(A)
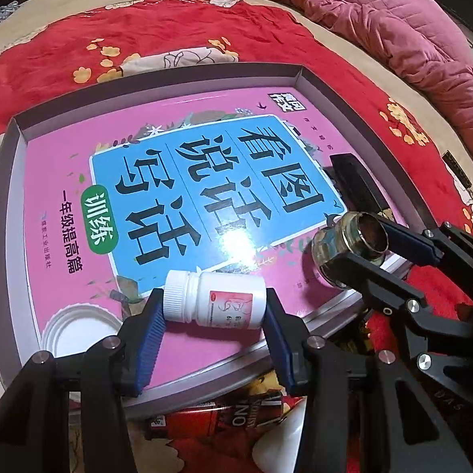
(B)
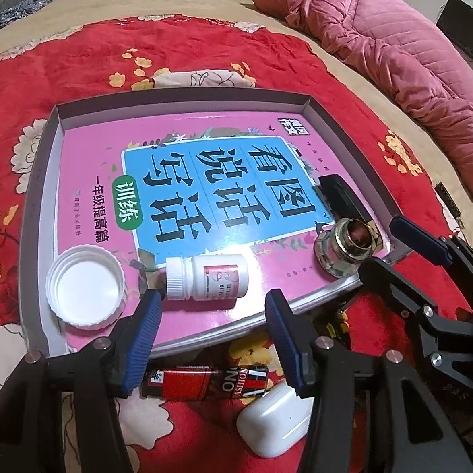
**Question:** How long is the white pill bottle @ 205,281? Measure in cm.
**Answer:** 4.6 cm.

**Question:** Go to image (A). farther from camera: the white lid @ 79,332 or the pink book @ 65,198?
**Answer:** The pink book.

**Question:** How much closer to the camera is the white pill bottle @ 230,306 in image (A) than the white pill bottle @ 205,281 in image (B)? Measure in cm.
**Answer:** 2.8 cm.

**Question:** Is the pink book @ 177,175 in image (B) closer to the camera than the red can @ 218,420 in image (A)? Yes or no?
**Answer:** No.

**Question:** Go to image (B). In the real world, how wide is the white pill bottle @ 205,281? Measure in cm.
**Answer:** 2.7 cm.

